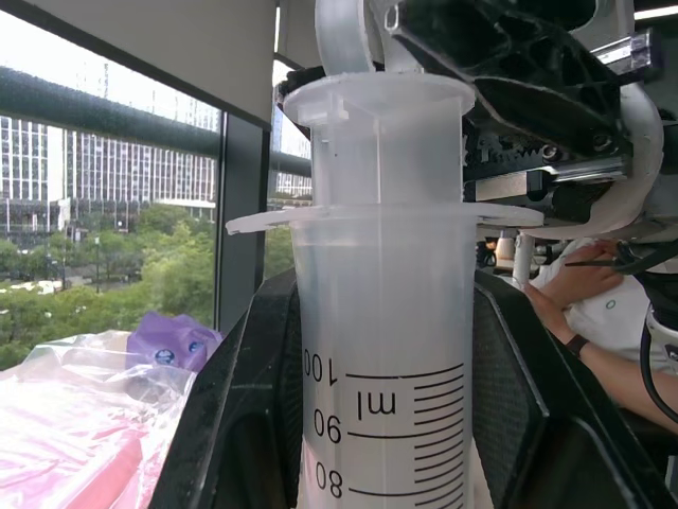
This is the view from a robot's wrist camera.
Q: From this vantage point, how far off is the spot at pixel (52, 406)?
A: It's 12.6 inches away.
Q: From this vantage point, how far off is the spot at pixel (395, 91)?
A: It's 2.8 inches away.
Q: From this vantage point, how far off is the spot at pixel (525, 384)?
A: It's 2.4 inches away.
